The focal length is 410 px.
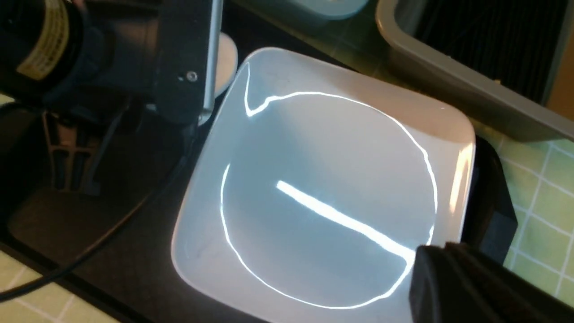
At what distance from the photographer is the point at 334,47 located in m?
0.420

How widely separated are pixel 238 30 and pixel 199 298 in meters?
0.258

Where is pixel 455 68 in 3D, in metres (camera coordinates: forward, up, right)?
(0.324, 0.079, 0.127)

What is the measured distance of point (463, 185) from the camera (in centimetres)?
37.6

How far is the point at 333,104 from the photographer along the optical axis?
393mm

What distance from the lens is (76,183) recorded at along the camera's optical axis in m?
0.250

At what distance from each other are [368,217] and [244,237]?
11.3 centimetres

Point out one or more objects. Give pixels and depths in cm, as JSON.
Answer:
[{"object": "plate", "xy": [327, 201], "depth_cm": 37.3}]

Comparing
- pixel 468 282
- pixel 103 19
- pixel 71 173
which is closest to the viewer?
pixel 468 282

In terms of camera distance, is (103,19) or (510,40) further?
(510,40)

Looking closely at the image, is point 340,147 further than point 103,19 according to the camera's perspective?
Yes

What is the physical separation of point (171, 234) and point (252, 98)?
0.466 feet

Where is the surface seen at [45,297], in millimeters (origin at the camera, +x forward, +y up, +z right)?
(338, -107, -207)

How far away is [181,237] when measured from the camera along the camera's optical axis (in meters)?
0.338

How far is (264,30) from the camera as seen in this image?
40.9cm

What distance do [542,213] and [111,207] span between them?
39.9 centimetres

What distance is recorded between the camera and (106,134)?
9.77 inches

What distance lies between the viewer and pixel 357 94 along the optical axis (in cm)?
39.1
